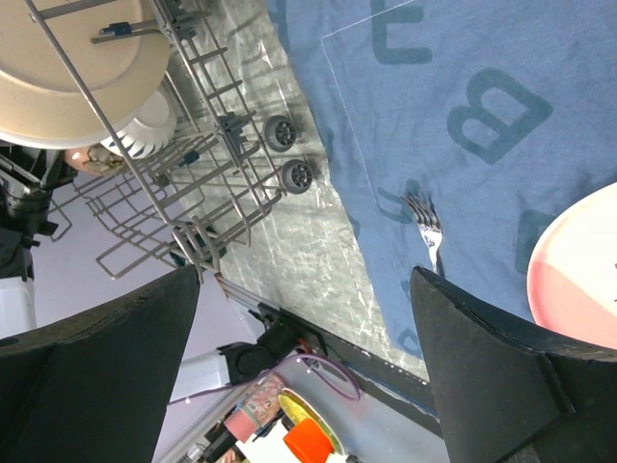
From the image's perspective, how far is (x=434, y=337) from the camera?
0.389 ft

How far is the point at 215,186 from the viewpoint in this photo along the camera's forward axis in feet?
2.048

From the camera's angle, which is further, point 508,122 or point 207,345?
point 207,345

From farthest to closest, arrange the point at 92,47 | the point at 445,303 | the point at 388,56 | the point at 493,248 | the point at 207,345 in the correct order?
the point at 207,345 → the point at 92,47 → the point at 493,248 → the point at 388,56 → the point at 445,303

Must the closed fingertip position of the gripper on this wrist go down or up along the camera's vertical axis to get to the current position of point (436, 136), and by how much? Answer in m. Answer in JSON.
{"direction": "up", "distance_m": 0.083}

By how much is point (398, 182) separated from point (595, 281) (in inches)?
5.89

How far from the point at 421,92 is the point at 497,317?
7.78 inches

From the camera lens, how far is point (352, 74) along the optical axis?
0.287 meters

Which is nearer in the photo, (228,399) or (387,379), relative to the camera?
(387,379)

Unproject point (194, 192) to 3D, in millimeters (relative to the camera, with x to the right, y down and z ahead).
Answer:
(-232, -71, 720)

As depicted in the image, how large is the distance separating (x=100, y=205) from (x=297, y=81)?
589 millimetres

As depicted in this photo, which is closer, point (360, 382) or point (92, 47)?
point (92, 47)

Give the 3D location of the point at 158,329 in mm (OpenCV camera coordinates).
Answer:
(-48, 30, 114)

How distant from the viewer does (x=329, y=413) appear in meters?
0.878

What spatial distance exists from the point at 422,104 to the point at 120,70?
252 mm

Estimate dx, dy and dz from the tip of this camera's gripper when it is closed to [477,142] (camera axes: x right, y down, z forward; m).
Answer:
(0.109, -0.075, 0.093)

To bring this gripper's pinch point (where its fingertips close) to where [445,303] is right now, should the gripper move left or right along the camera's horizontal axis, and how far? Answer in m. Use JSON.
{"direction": "right", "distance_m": 0.042}

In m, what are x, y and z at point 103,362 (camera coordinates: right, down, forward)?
(-0.048, 0.030, 0.085)

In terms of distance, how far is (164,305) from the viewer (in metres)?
0.118

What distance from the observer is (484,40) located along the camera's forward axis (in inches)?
8.11

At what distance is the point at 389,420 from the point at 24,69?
25.70 inches

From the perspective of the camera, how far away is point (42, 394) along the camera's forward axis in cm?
6.7

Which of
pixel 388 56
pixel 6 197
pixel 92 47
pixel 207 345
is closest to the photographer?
pixel 388 56

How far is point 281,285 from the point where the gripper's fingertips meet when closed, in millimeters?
515

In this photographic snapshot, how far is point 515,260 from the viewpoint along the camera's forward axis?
10.65 inches

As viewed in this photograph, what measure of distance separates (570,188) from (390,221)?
0.152 meters

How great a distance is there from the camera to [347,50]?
27.8cm
